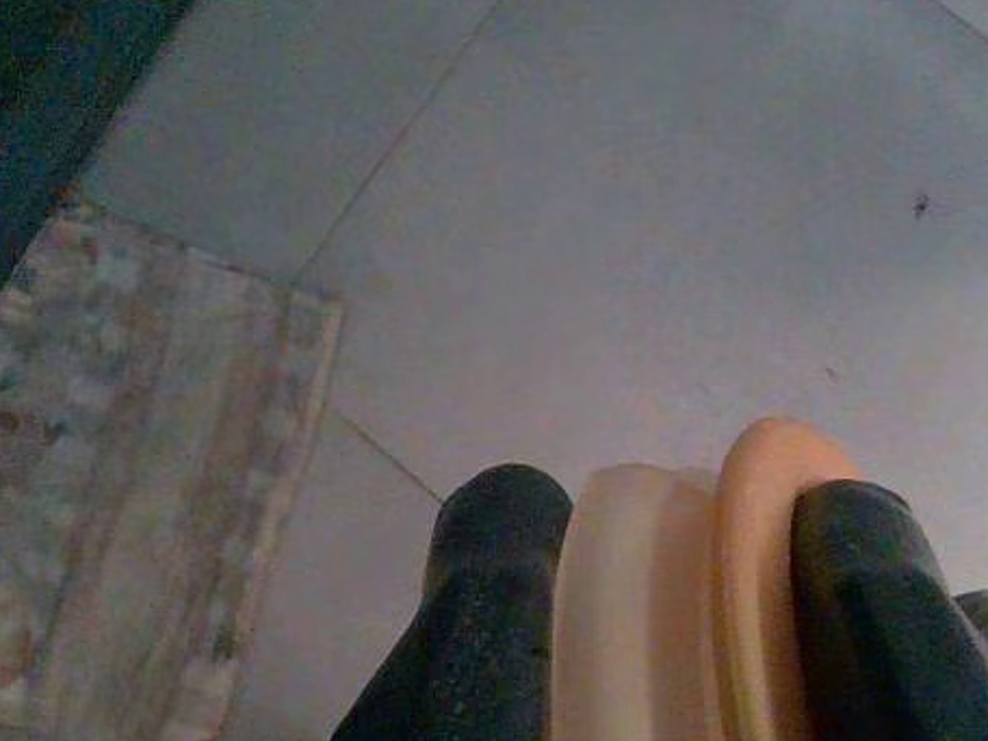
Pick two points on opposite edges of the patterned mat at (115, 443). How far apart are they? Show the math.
True size: about 42.8 cm
Edges: (15, 726), (186, 244)
Apparent size = sqrt((186 - 15)^2 + (726 - 244)^2) = 511 px
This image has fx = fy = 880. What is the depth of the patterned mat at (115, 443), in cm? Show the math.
Distance from the camera = focal length * true size / apparent size = 880 * 42.8 / 511 = 73.7 cm
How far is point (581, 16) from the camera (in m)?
0.637
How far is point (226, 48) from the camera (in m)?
0.676
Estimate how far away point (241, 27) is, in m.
0.673
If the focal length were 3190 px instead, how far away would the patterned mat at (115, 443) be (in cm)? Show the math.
Distance from the camera = focal length * true size / apparent size = 3190 * 42.8 / 511 = 267.2 cm
